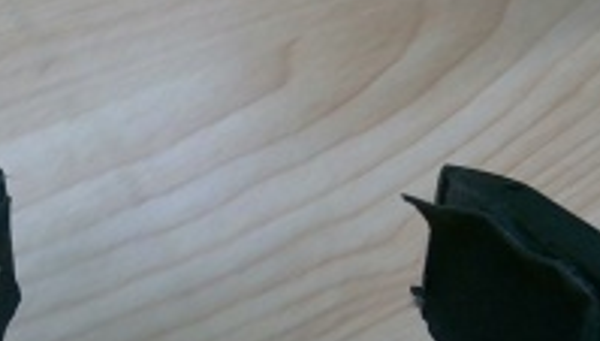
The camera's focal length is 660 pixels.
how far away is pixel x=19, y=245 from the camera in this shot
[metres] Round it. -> About 0.15m.
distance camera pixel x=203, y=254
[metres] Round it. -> About 0.16m.
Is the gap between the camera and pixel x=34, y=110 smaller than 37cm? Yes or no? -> Yes.
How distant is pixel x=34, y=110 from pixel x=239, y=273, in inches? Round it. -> About 3in.
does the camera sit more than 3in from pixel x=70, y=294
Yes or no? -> Yes.
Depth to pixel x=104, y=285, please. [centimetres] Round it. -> About 15cm.
